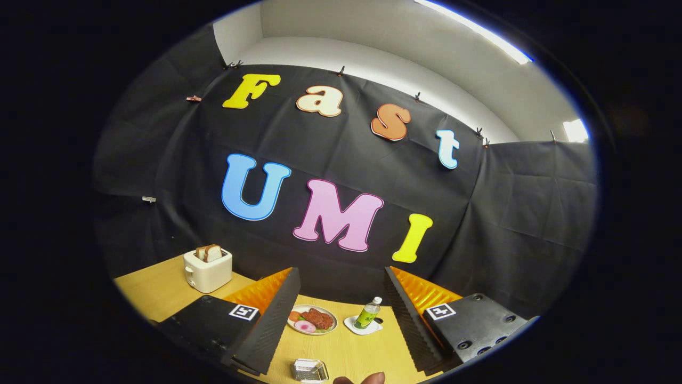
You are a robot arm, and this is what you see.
| the white square coaster near (x=356, y=327) z-depth | 0.485m |
| distance from camera to the surface at (x=314, y=94) | 0.658m |
| the surface at (x=440, y=119) farther than the round plate near (x=314, y=321) by | 0.288m |
| depth at the cream toaster near (x=207, y=269) | 0.417m |
| sensor-to-surface at (x=218, y=220) distance | 0.639m |
| the surface at (x=234, y=283) depth from viewpoint | 0.579m |
| point-to-point distance the cream toaster near (x=207, y=269)–the white square coaster near (x=356, y=327) | 0.592m |
| the round plate near (x=314, y=321) to the surface at (x=246, y=140) straight line | 0.873m |
